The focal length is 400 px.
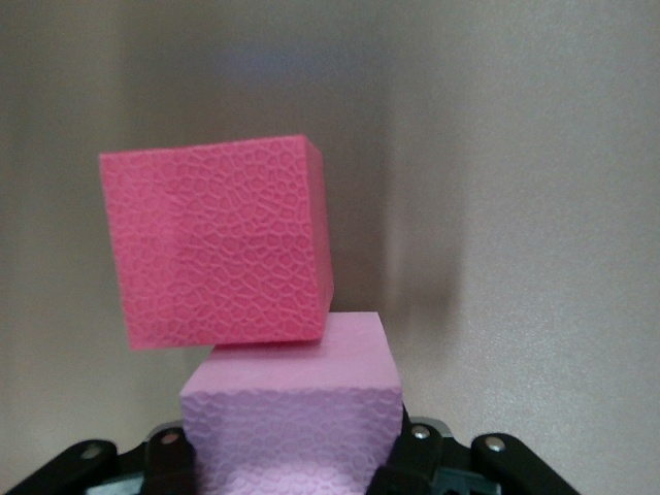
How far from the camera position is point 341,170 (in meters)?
0.170

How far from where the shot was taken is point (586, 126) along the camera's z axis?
0.491 ft

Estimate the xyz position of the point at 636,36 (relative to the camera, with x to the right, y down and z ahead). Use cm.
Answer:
(11.0, -7.7, 14.4)

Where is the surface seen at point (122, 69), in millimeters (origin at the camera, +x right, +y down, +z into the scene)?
(-99, -85, 187)

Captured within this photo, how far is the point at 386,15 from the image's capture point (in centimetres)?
16.1

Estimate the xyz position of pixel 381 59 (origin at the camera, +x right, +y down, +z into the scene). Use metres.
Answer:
(0.020, -0.078, 0.163)

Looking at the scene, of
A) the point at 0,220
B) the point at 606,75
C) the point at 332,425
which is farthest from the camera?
the point at 0,220

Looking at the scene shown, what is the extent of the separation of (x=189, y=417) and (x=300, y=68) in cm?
14.0

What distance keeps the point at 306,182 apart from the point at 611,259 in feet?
0.407

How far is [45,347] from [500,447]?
8.86 inches

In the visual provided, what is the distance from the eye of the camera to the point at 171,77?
182 mm

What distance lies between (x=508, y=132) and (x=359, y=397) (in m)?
0.116

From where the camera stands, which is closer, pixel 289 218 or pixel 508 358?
pixel 289 218

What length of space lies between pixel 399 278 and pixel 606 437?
0.104 m

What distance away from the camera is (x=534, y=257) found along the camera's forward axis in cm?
15.8

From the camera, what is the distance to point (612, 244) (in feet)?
0.499

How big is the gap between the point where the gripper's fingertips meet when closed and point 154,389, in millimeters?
88

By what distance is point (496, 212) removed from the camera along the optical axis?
160mm

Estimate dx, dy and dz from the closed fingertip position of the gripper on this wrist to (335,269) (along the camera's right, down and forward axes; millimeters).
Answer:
(12, -51, 11)

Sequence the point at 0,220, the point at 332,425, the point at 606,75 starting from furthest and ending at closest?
the point at 0,220, the point at 606,75, the point at 332,425

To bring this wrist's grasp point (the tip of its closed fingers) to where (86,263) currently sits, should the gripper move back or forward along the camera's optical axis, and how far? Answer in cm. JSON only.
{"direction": "forward", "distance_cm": 3.7}

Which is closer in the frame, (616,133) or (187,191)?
(187,191)

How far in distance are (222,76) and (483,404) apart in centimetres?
18.2

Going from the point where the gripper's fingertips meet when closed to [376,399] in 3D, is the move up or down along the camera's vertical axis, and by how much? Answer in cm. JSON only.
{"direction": "up", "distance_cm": 1.9}

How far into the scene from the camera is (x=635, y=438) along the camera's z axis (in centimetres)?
15.7

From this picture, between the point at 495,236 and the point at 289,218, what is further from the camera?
the point at 495,236

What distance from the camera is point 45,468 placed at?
99mm
